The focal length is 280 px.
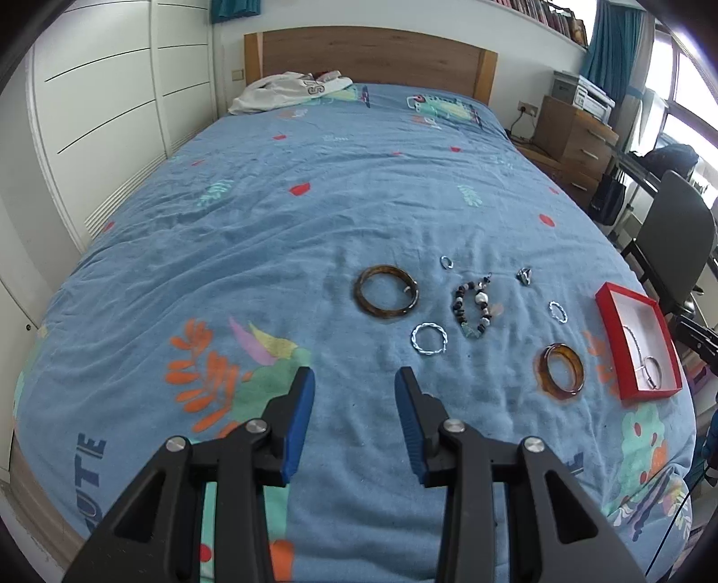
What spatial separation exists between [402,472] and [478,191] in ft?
1.864

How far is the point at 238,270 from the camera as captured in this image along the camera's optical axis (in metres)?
0.336

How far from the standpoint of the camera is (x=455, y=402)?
0.829 feet

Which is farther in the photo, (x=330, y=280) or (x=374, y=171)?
(x=374, y=171)

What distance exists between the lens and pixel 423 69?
3.851 feet

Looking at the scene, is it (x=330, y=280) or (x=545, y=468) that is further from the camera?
(x=330, y=280)

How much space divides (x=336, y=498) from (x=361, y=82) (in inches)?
72.01

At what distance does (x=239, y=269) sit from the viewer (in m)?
0.336

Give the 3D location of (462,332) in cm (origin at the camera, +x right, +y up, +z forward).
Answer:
(12.4, -3.6, 30.0)

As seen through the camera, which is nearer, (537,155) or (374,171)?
(374,171)

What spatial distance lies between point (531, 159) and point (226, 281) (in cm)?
177.4

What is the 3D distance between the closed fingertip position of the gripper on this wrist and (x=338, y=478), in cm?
13.9

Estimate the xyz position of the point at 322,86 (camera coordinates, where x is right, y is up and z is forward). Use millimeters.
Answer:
(-158, 1030, 1016)

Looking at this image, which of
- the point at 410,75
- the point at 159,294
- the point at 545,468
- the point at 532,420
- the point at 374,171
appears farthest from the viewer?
the point at 410,75

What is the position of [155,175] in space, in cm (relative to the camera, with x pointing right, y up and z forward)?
(-59.7, 38.0, 59.9)

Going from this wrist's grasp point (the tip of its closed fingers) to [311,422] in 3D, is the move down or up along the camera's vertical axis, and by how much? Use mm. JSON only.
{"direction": "down", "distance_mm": 76}

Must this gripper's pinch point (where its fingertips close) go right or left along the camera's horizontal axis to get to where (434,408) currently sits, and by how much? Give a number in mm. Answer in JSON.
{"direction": "right", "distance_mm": 28}

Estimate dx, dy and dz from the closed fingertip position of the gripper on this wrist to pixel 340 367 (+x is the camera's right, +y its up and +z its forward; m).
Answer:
(-0.015, -0.030, 0.138)

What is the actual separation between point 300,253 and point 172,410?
25.0cm

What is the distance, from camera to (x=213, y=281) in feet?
1.053

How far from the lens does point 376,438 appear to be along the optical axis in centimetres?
23.0

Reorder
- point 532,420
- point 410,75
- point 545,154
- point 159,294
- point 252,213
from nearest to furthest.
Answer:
point 532,420 < point 159,294 < point 252,213 < point 410,75 < point 545,154

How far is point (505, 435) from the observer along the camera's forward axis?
227 mm

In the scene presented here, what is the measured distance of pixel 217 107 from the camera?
139.0cm

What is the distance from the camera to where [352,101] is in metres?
1.045

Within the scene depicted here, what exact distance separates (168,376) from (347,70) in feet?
5.759

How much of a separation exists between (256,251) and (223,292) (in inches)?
2.97
